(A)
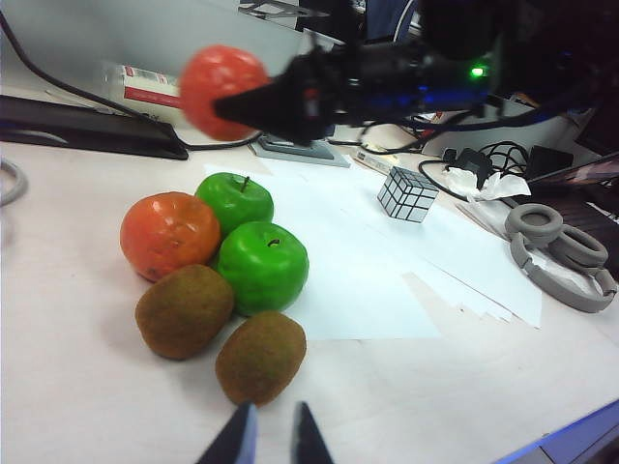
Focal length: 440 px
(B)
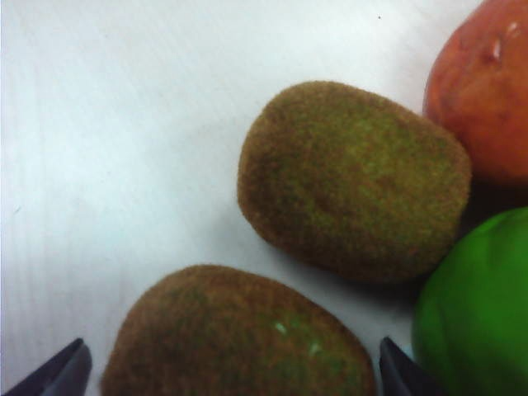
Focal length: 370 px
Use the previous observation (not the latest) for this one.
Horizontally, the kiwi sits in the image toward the left.
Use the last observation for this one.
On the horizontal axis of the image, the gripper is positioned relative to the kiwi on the left.
